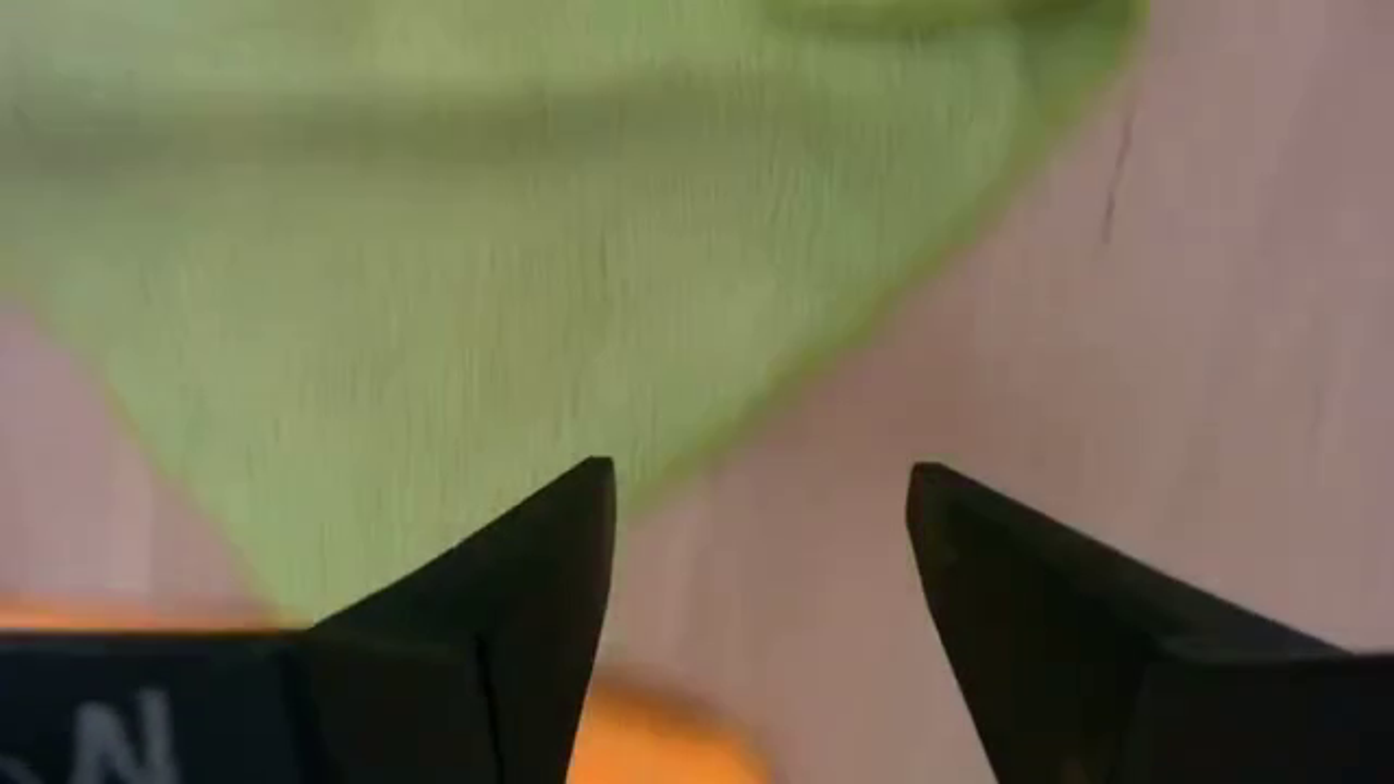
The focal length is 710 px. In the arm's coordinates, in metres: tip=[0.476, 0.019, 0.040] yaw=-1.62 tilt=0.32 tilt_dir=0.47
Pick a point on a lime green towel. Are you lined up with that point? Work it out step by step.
Lime green towel: at (438, 242)
Where the gripper would land: (779, 465)
Error right in the picture ≈ -0.073 m
Error up in the picture ≈ 0.047 m
Picture right, in the arm's axes = (cos(yaw), sin(yaw)) = (cos(-1.62), sin(-1.62)) = (-0.049, -0.999)
Picture up, in the arm's axes = (-sin(yaw), cos(yaw)) = (0.999, -0.049)
Move = error right × picture right + error up × picture up = -0.073 × (-0.049, -0.999) + 0.047 × (0.999, -0.049) = (0.051, 0.071) m
New position = tip + move = (0.476, 0.019) + (0.051, 0.071) = (0.527, 0.090) m
Distance to move = √(0.051² + 0.071²) = 0.087 m
Lined up (within 0.02 m)? 0.087 ≥ 0.02, so no
